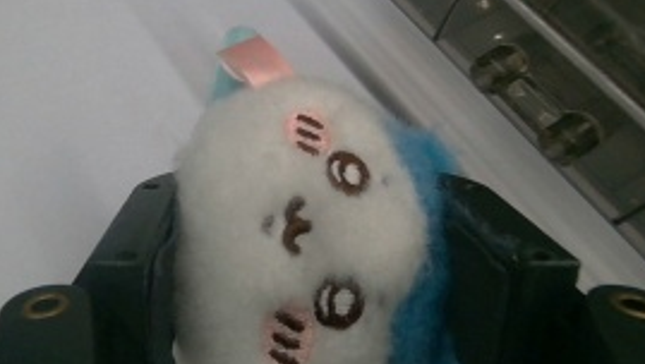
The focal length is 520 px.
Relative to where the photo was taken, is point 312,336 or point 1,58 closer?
point 312,336

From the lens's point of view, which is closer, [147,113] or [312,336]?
[312,336]

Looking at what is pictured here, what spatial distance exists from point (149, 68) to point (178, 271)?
15.7 centimetres

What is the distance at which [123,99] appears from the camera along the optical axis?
0.198 metres

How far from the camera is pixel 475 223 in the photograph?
7.8 cm

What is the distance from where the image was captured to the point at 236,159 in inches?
2.83

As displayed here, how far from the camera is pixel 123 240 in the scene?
6.8cm

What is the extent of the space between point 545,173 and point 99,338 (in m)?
0.214

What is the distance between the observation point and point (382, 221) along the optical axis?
0.233 feet

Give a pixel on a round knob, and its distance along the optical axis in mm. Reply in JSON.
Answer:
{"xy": [562, 137], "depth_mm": 136}

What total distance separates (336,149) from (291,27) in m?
0.182

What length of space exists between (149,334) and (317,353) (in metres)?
0.022

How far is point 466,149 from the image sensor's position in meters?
0.232

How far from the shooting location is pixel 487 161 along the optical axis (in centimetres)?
23.2

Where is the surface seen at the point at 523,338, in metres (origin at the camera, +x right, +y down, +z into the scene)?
(0.026, 0.020, 0.071)

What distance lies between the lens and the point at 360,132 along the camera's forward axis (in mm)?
77

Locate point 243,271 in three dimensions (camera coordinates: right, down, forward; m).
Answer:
(-0.010, 0.012, 0.066)

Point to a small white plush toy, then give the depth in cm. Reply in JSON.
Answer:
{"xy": [300, 250], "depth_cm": 6.7}

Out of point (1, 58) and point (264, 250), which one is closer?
point (264, 250)
